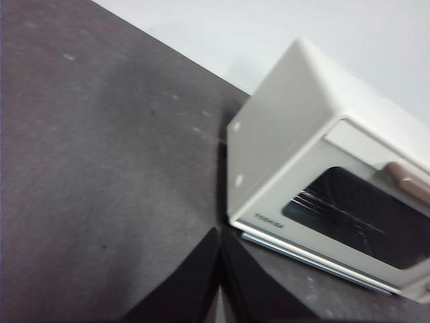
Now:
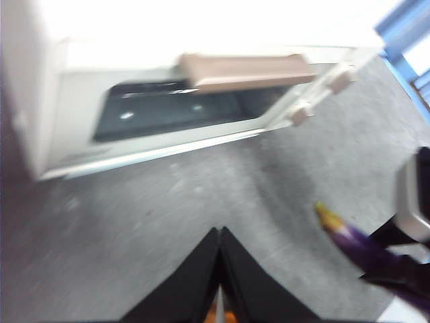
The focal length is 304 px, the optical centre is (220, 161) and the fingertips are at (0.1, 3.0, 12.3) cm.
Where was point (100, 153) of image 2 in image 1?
[275, 226]
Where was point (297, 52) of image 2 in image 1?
out of view
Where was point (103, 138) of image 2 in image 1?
[287, 213]
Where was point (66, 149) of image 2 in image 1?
[264, 208]
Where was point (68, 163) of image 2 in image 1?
[251, 223]
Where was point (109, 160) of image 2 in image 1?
[274, 239]
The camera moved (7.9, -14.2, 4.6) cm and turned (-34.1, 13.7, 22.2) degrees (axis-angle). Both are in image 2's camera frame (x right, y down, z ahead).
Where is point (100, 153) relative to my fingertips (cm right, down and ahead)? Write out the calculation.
Same point in image 1: (275, 226)
Lens distortion: small
Corrected for the turn = (275, 226) rotated by (34.1, -13.7, -22.2) degrees = (187, 29)
Disparity in y = 29 − 153 = -124 px
Pixels from centre = 29 − 161 = -132 px
Depth = (focal length × move down − pixels from centre × move ahead) / disparity = (304 × (-14.2) − (-132) × 4.6) / (-124) = (-4316.8 − (-607.2)) / (-124) = -3709.6 / (-124) = 29.9 cm
Right of the camera = (x − centre x) × depth / focal length = (100 − 220) × 29.9 / 304 = -11.8 cm
Down from the camera = (y − centre y) × depth / focal length = (153 − 161) × 29.9 / 304 = -0.8 cm
From the fingertips = (right, down, depth) − fingertips = (-11.8, -0.8, 29.9) − (0.1, 3.0, 12.3) = (-11.9, -3.8, 17.6) cm
Between the fingers? no
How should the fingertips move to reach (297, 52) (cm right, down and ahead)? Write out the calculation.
Same point in image 1: out of view, so can't triangulate
Depth ≈ 28.0 cm
Right of the camera = (x − centre x) × depth / focal length = (297 − 220) × 28.0 / 304 = 7.1 cm
Down from the camera = (y − centre y) × depth / focal length = (52 − 161) × 28.0 / 304 = -10.0 cm
From the fingertips = (right, down, depth) − fingertips = (7.1, -10.0, 28.0) − (0.1, 3.0, 12.3) = (7.0, -13.0, 15.7) cm
Between the fingers? no
